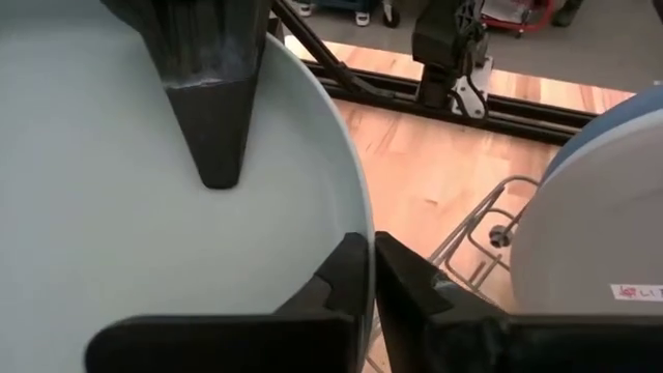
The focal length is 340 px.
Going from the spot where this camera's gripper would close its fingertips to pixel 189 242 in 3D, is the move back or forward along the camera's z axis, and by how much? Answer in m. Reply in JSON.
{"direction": "forward", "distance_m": 0.023}

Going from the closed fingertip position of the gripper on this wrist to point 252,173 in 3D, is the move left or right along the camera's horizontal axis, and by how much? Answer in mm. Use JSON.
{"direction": "left", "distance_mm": 42}

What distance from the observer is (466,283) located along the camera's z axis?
0.375m

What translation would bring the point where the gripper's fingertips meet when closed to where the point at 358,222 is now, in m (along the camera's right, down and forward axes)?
(-0.003, -0.007, 0.001)

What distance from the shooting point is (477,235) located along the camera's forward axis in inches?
16.51

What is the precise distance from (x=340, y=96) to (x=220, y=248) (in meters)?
0.507

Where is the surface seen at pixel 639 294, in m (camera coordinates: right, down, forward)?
(0.202, 0.070, 0.220)

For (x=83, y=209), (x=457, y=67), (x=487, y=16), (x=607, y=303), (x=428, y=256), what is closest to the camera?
(x=83, y=209)

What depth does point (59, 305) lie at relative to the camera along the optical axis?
129mm

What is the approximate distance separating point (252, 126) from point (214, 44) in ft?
0.101

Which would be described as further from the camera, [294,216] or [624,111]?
[624,111]

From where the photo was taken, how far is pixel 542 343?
3.5 centimetres

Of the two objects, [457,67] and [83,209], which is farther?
[457,67]

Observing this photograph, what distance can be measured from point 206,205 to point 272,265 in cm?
3.5

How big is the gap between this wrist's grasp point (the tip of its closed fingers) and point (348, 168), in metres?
0.026

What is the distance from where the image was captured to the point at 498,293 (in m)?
0.371

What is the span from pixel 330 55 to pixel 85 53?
0.470 metres

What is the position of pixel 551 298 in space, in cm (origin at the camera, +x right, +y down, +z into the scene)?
(16.8, 8.6, 25.8)

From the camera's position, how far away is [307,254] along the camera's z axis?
126 millimetres

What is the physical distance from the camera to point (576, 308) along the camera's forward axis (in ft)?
0.811

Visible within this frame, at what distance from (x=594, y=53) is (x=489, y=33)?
0.622 m

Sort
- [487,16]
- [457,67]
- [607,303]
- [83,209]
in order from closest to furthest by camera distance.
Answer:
1. [83,209]
2. [607,303]
3. [457,67]
4. [487,16]

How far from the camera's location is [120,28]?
0.417ft

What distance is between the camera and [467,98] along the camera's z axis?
1.751ft

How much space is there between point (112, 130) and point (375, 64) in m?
0.607

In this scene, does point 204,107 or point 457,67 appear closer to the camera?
point 204,107

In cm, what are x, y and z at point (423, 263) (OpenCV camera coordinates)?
(2.2, 1.8, 8.2)
